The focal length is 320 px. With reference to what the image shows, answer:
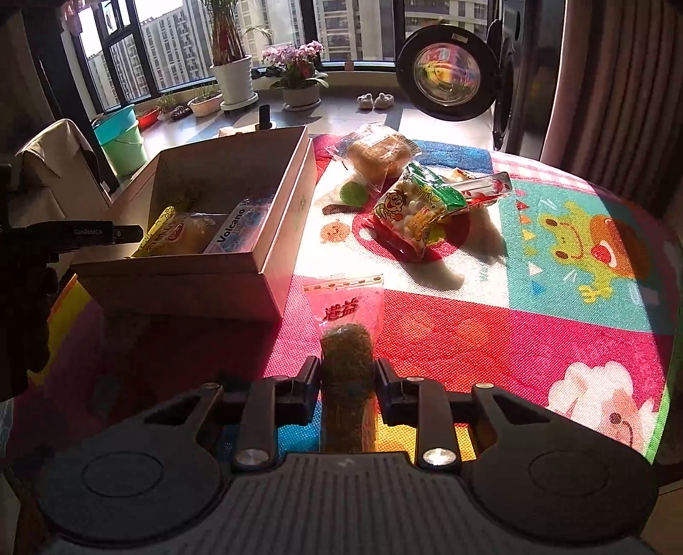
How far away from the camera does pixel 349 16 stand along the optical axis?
5.654ft

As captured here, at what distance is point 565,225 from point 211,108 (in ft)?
9.080

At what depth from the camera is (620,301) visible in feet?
0.688

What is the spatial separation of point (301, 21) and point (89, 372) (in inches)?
103.28

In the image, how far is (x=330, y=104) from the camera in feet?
6.491

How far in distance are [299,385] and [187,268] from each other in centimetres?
13.7

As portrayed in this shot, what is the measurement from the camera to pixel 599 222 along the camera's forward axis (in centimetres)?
26.5

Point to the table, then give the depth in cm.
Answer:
(512,342), 20.5 cm

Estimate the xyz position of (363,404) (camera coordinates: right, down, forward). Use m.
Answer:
(0.006, 0.045, 0.117)

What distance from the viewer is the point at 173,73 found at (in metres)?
2.391

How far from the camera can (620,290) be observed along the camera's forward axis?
0.709ft

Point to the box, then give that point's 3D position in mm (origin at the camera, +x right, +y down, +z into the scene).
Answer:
(282, 222), at (-47, -48, 226)

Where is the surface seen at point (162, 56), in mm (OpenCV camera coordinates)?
(-1929, -2420, 2240)

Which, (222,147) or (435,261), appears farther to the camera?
(222,147)

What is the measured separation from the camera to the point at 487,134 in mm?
1566

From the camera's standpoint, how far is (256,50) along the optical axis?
1967 mm

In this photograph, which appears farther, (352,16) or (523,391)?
(352,16)

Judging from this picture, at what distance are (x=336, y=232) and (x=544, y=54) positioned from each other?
75.8 centimetres

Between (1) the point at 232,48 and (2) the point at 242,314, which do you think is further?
(1) the point at 232,48

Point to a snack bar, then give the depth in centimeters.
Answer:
[347, 342], 12.4 centimeters
